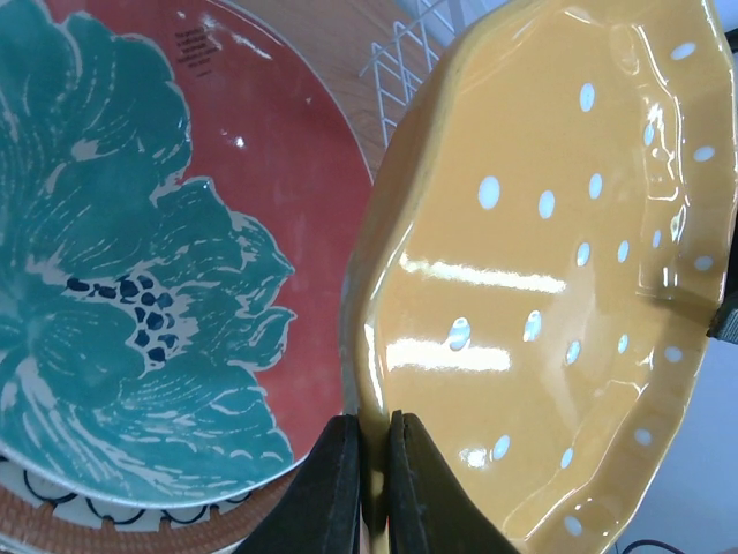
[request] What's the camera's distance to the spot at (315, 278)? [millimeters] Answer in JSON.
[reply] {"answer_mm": 252}
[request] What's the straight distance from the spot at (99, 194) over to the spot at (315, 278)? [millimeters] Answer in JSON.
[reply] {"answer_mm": 115}
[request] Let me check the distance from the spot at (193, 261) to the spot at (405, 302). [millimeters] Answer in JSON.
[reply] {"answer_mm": 121}
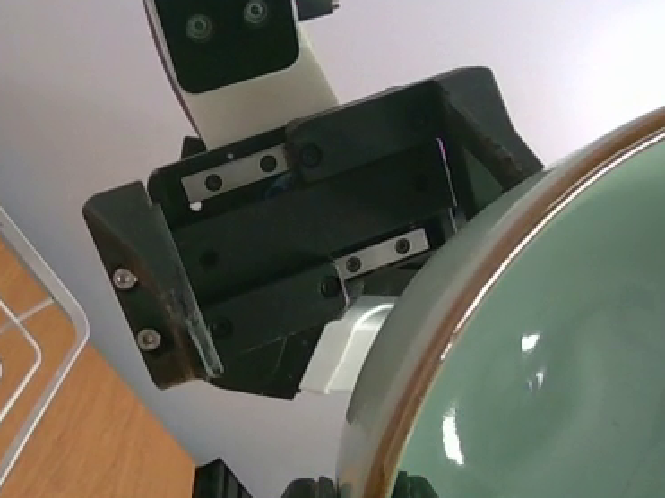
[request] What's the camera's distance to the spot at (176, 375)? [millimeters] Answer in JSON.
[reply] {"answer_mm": 217}
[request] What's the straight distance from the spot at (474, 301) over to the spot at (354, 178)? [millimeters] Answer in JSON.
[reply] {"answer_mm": 167}
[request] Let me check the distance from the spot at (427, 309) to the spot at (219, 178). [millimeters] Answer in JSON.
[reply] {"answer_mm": 168}
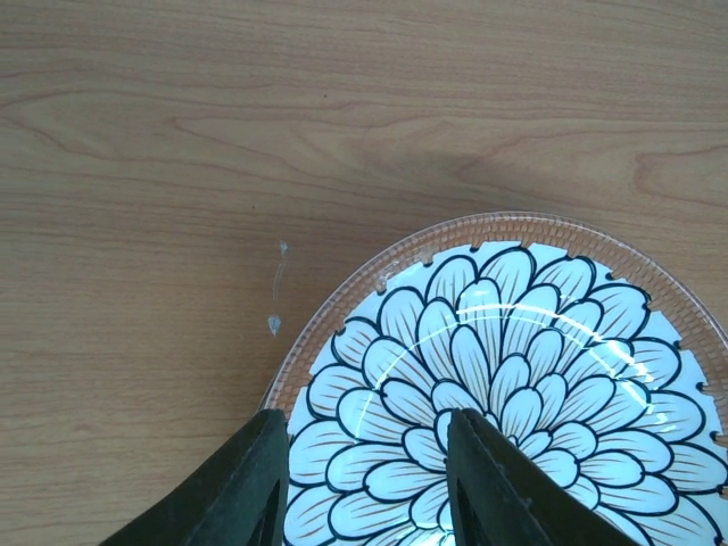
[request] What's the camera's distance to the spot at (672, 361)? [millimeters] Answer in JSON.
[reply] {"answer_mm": 190}
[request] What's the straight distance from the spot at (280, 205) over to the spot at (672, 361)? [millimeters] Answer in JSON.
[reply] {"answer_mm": 185}
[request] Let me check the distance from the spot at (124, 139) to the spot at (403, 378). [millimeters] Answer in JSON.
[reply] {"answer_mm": 157}
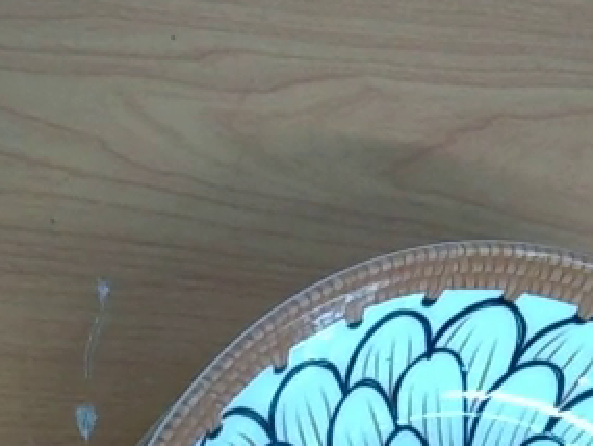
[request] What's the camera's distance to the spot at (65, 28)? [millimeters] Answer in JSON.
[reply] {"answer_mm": 227}
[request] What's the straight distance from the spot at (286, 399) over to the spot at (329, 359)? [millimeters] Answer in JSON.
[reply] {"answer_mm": 14}
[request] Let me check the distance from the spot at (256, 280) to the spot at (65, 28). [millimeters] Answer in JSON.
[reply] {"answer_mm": 88}
